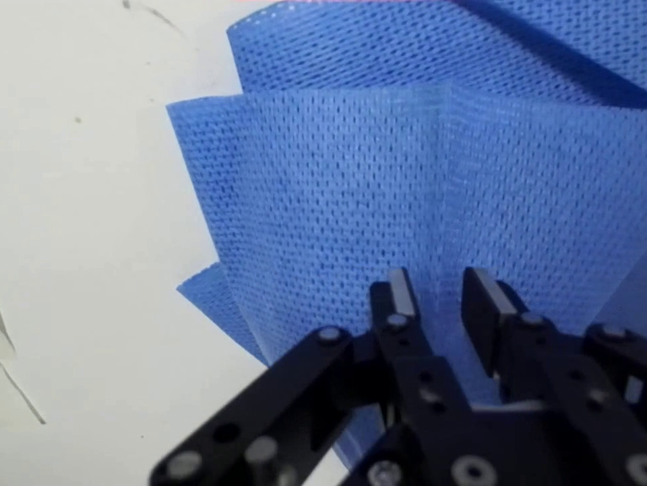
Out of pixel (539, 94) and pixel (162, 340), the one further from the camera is pixel (162, 340).
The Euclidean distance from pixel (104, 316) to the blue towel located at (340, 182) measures 18 centimeters.
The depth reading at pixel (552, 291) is 17 centimeters.
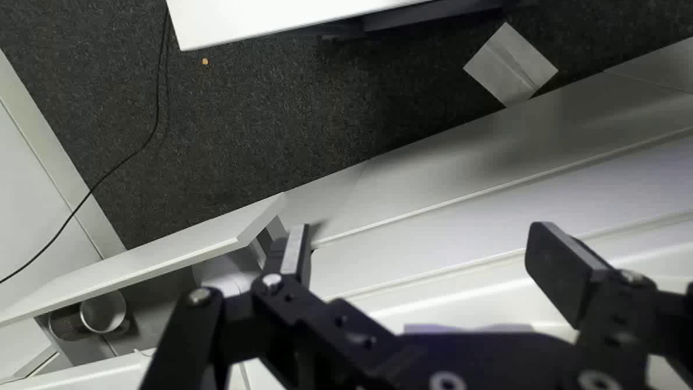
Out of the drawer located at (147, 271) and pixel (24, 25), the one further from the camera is pixel (24, 25).
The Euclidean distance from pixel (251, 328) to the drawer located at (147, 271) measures 52 centimeters.
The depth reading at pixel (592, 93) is 84 centimeters.
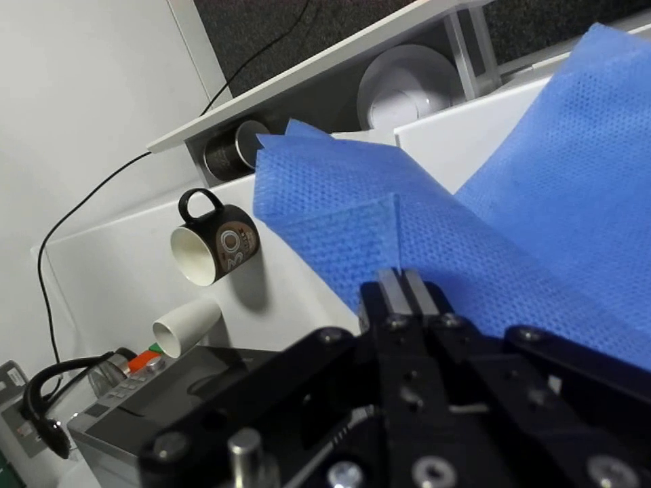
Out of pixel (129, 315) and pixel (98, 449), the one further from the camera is pixel (129, 315).
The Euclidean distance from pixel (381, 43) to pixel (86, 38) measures 121 centimeters.
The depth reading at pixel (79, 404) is 111 centimeters.
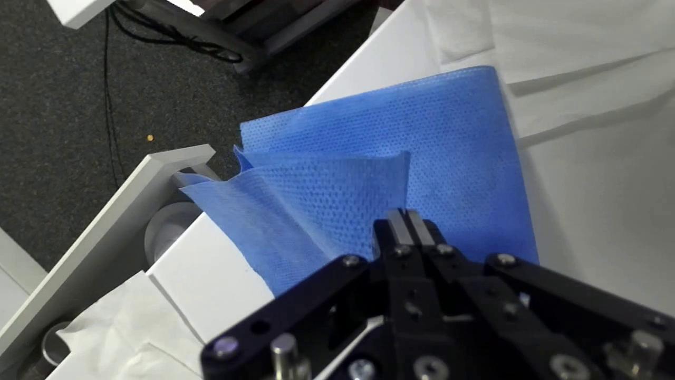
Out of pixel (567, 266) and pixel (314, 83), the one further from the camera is pixel (314, 83).
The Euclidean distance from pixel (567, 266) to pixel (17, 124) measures 185 centimeters.
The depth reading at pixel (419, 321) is 9 centimeters.
